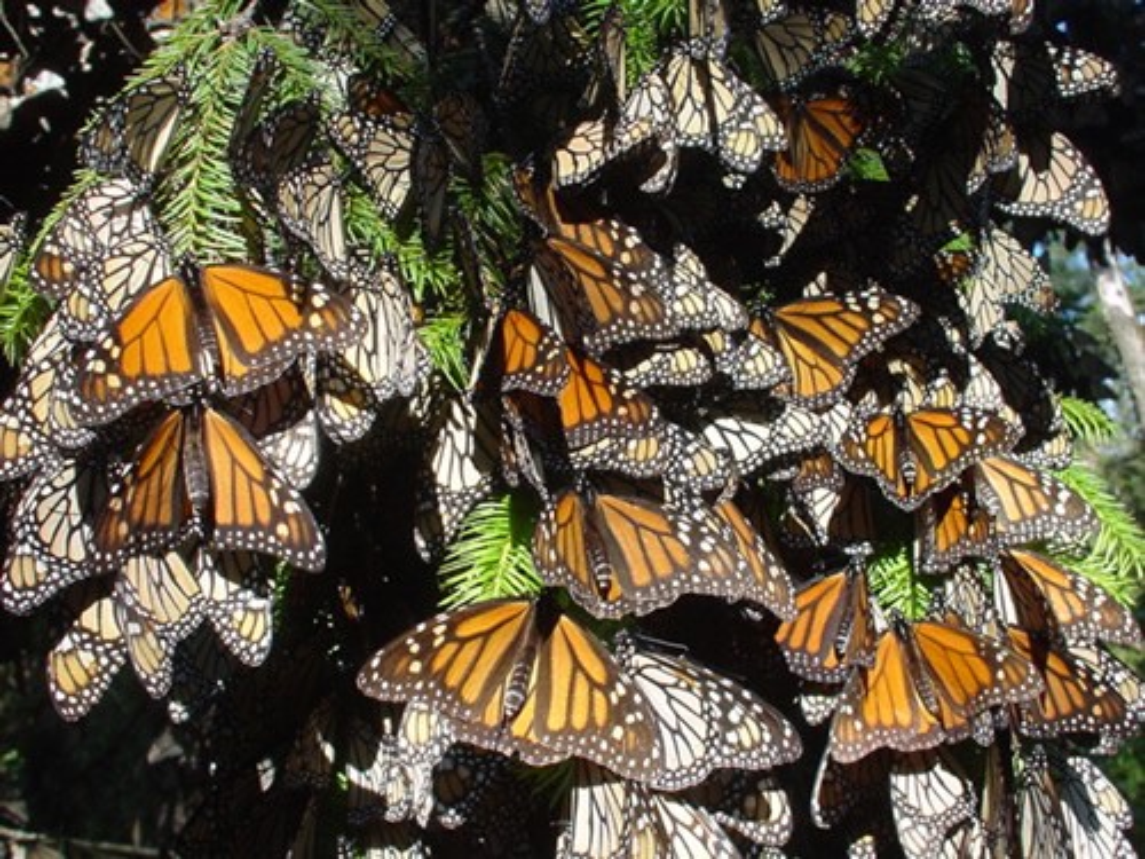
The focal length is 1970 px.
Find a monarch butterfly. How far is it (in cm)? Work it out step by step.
Position in the image: (523, 686)
Edge pixels: (388, 644), (653, 729)
Size in pixels = sqrt((653 - 388)^2 + (729 - 644)^2) = 278 px
Physical size ≈ 8.5 cm
Depth = focal length * physical size / size in pixels = 1970 * 8.5 / 278 = 60.2 cm
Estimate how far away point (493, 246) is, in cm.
65.0
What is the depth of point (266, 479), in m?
0.57
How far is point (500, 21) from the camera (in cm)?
70.6
